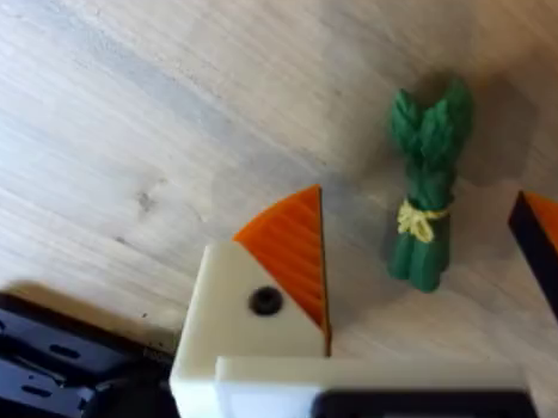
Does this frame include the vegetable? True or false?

true

